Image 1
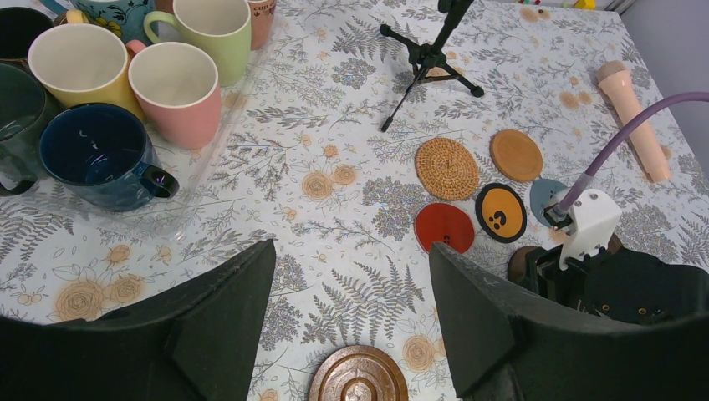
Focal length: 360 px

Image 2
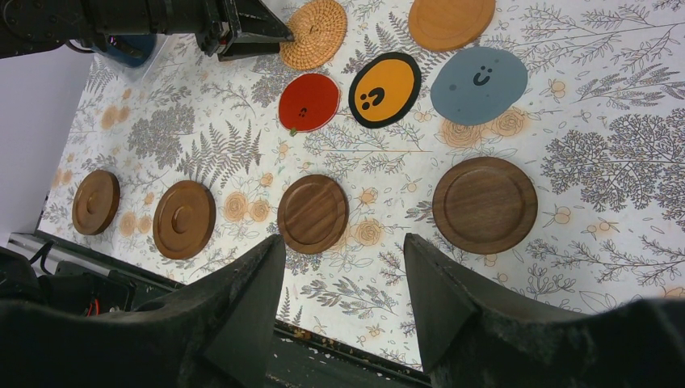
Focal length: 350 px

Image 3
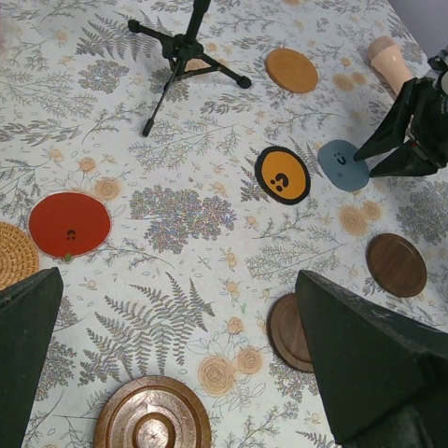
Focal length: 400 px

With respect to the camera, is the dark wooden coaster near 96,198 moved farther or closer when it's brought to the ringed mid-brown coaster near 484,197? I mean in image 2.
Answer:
closer
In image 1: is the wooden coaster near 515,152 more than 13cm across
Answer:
no
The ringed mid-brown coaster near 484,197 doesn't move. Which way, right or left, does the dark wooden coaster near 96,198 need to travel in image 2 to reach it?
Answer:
right
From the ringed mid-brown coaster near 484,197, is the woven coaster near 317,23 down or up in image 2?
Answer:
up
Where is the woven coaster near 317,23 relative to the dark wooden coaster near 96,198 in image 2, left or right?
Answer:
right
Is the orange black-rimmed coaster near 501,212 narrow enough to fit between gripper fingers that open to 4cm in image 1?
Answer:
no
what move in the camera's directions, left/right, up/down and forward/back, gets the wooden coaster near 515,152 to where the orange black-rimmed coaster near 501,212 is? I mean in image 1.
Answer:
4.0cm left, 9.3cm down, 4.3cm back
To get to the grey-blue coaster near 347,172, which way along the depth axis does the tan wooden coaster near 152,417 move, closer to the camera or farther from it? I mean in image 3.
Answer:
farther
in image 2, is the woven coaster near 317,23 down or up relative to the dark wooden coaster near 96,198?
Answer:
up
